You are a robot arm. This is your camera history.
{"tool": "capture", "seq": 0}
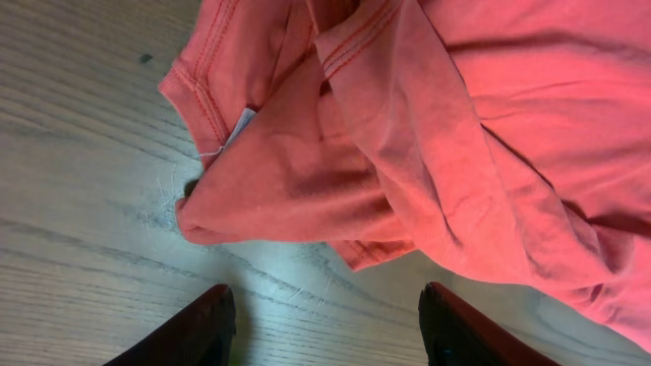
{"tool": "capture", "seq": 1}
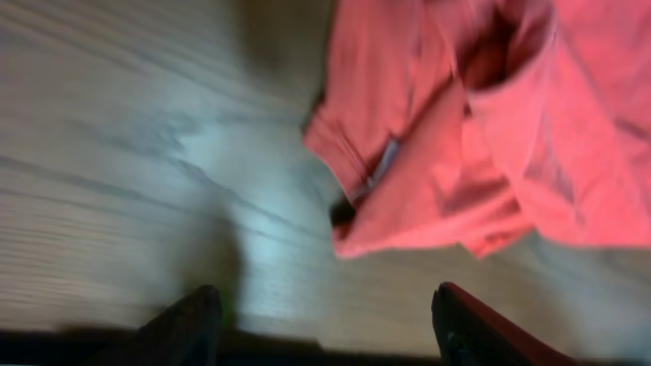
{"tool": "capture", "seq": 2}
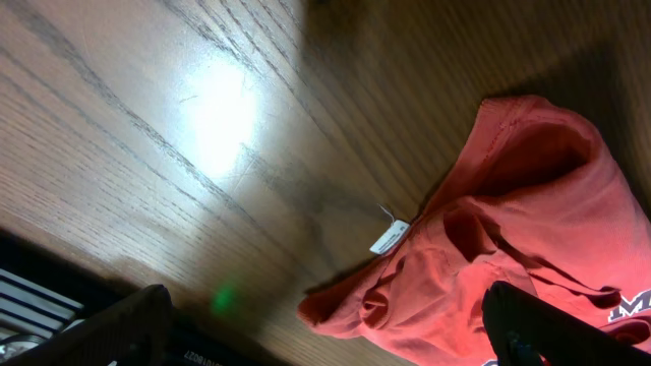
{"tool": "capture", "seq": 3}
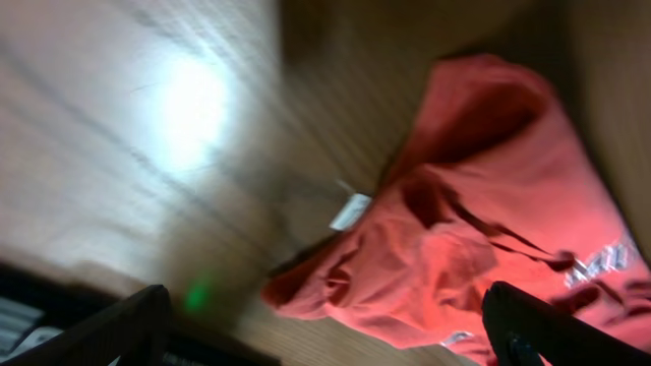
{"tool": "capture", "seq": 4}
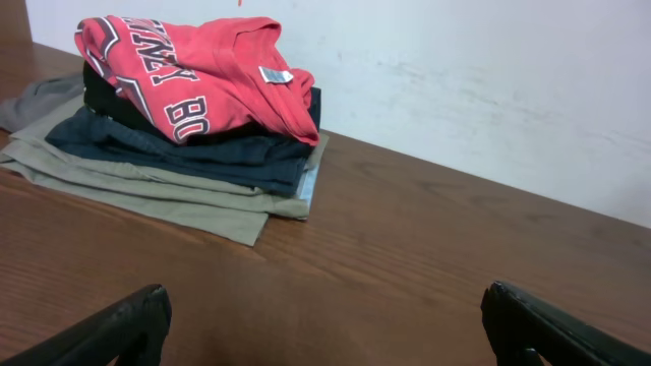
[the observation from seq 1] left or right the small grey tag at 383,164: right
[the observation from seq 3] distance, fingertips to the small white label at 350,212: 119 millimetres
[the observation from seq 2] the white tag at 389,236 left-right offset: right by 41 millimetres
